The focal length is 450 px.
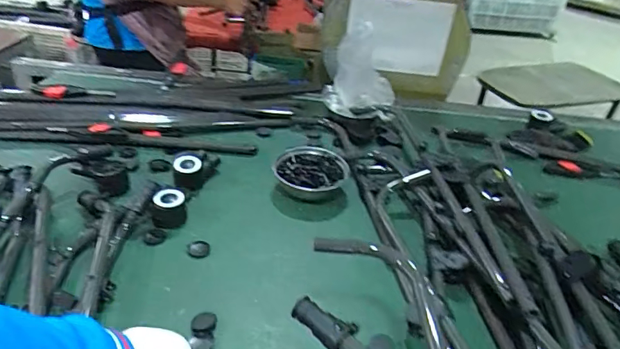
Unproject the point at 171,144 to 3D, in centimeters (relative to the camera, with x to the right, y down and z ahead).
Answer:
(-31.1, -6.8, 100.7)

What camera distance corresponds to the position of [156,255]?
2.389 feet

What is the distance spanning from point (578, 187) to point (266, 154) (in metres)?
0.729

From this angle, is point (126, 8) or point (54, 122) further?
point (126, 8)

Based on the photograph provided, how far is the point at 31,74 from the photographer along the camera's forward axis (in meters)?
1.270

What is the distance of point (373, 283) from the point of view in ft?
2.214

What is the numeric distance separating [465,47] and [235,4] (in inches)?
29.00

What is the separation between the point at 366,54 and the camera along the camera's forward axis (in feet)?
3.516

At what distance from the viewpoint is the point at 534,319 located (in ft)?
1.845

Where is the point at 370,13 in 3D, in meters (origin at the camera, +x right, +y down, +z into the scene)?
(0.162, -0.432, 1.202)

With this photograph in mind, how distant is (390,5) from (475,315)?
2.761 feet

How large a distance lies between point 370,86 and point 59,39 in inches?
66.07

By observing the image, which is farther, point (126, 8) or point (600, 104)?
point (600, 104)

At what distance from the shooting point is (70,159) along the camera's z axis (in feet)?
2.691

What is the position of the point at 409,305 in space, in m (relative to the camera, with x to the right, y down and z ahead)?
(0.145, 0.190, 0.653)

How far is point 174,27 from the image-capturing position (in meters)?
1.462

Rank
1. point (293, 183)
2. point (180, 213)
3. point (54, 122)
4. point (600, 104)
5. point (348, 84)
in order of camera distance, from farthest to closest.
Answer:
point (600, 104), point (348, 84), point (54, 122), point (293, 183), point (180, 213)

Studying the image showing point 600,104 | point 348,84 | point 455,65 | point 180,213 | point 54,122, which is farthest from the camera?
point 600,104

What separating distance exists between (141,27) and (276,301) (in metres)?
1.052

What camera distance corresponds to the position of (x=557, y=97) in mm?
2288

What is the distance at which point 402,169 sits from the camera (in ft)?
3.127

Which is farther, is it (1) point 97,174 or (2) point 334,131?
(2) point 334,131

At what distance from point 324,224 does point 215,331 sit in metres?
0.294
